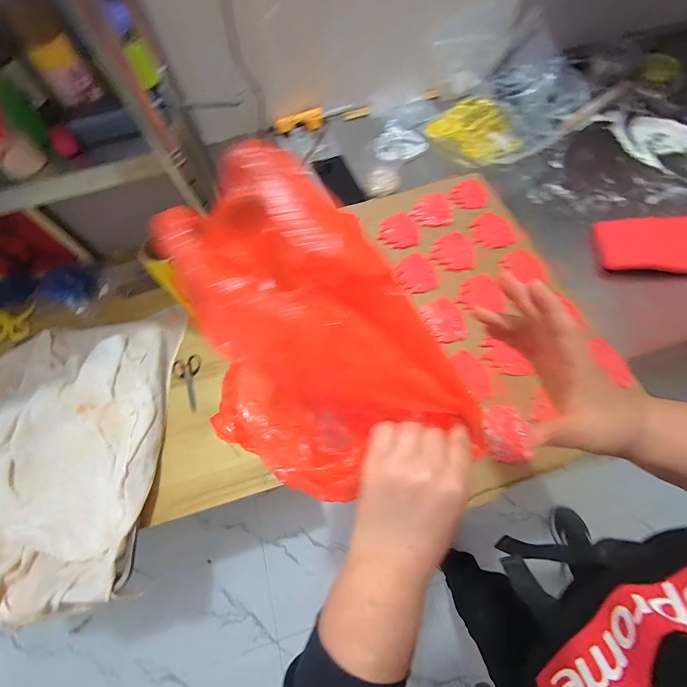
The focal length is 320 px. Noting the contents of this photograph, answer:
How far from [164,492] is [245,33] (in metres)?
0.97

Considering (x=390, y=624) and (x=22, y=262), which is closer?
(x=390, y=624)

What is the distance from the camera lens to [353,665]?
20.6cm

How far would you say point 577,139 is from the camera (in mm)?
739

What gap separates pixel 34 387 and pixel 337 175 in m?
0.94

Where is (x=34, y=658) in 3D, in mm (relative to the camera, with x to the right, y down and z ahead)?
(-1037, 1055, 1076)

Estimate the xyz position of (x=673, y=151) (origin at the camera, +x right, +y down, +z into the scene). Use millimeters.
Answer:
(772, -450, 750)

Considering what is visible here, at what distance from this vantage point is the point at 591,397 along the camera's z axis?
230mm

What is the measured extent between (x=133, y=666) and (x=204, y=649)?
0.768ft

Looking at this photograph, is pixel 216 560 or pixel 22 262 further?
pixel 216 560

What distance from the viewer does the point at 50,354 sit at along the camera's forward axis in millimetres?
829

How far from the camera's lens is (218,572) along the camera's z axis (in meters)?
1.13

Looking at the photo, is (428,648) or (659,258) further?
(428,648)

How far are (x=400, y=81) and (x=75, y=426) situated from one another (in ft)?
3.75

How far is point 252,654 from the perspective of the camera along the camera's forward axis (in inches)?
41.34

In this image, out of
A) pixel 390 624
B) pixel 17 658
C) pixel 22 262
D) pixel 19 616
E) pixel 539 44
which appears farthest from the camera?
pixel 17 658

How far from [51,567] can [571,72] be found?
1.61 metres

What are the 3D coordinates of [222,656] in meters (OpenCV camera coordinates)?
(-0.393, 1.019, 1.043)

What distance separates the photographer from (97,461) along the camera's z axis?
2.408 feet

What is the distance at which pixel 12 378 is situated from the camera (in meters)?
0.80

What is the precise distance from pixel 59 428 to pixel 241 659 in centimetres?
93.7

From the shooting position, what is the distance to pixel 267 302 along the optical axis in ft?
0.64

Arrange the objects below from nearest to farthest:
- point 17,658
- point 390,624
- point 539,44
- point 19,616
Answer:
1. point 390,624
2. point 19,616
3. point 539,44
4. point 17,658
